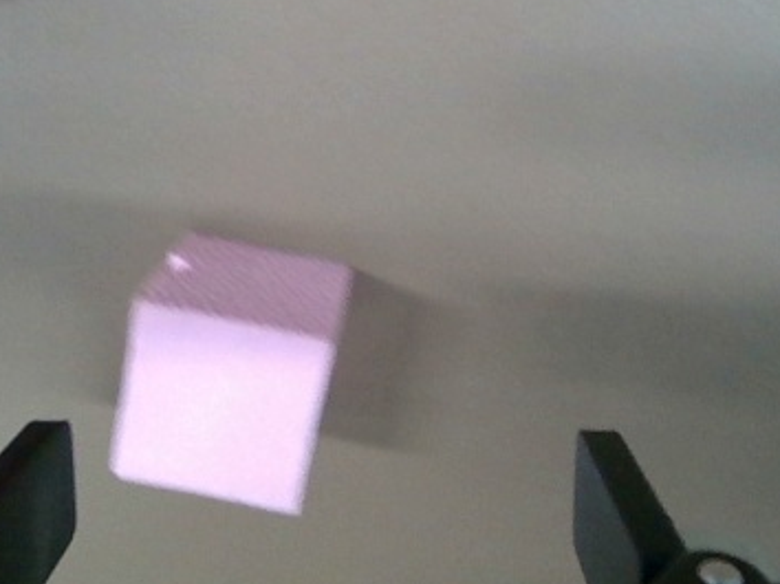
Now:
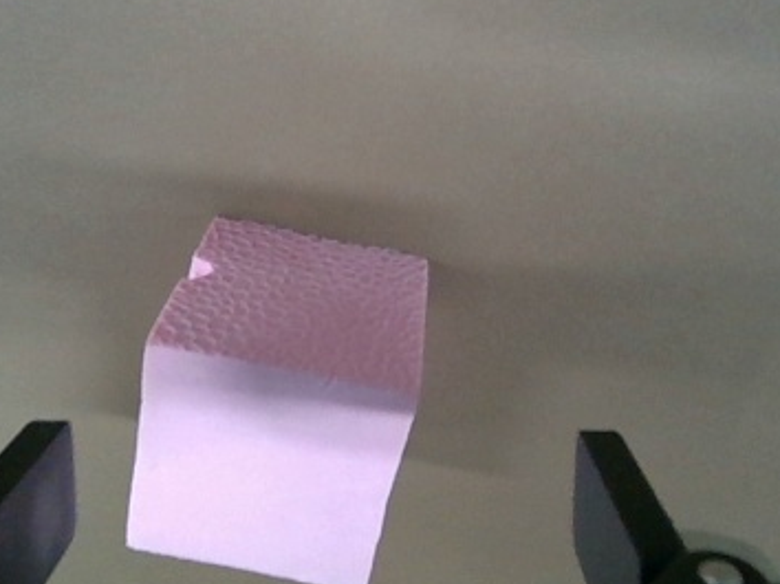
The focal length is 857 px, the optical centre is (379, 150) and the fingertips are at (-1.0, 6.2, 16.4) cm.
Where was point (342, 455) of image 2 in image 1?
[278, 391]
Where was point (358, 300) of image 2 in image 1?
[293, 285]
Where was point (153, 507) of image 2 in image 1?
[135, 438]
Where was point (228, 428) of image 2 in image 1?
[192, 369]
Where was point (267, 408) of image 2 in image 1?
[222, 352]
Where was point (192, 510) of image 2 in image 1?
[164, 439]
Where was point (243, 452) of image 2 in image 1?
[203, 389]
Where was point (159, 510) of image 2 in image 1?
[139, 440]
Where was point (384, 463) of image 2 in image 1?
[310, 398]
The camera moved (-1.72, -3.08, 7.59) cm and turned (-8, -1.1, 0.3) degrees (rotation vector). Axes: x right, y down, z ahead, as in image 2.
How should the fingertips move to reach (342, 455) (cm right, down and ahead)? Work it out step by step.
Same point in image 1: (278, 391)
Lens distortion: small
Without the rotation = (278, 391) rotated by (8, 1.1, -0.3) degrees = (298, 266)
Disparity in y = 266 - 455 = -189 px
Pixels from centre = 266 - 150 = 116 px
Depth = (focal length × move down - pixels from centre × move ahead) / disparity = (857 × (-3.08) - 116 × 7.59) / (-189) = (-2639.56 - 880.44) / (-189) = -3520 / (-189) = 18.6 cm
Right of the camera = (x - centre x) × depth / focal length = (342 - 379) × 18.6 / 857 = -0.8 cm
Down from the camera = (y - centre y) × depth / focal length = (455 - 150) × 18.6 / 857 = 6.6 cm
Offset = (right, down, depth) - fingertips = (-0.8, 6.6, 18.6) - (-1.0, 6.2, 16.4) = (0.2, 0.4, 2.2) cm
Between the fingers? no
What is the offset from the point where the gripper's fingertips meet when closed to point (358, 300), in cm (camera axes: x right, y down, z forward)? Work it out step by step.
Same point in image 1: (293, 285)
Lens distortion: small
Without the rotation = (293, 285) rotated by (8, 1.1, -0.3) degrees = (311, 165)
Disparity in y = 165 - 300 = -135 px
Pixels from centre = 165 - 150 = 15 px
Depth = (focal length × move down - pixels from centre × move ahead) / disparity = (857 × (-3.08) - 15 × 7.59) / (-135) = (-2639.56 - 113.85) / (-135) = -2753.41 / (-135) = 20.4 cm
Right of the camera = (x - centre x) × depth / focal length = (358 - 379) × 20.4 / 857 = -0.5 cm
Down from the camera = (y - centre y) × depth / focal length = (300 - 150) × 20.4 / 857 = 3.6 cm
Offset = (right, down, depth) - fingertips = (-0.5, 3.6, 20.4) - (-1.0, 6.2, 16.4) = (0.5, -2.6, 4.0) cm
Between the fingers? no
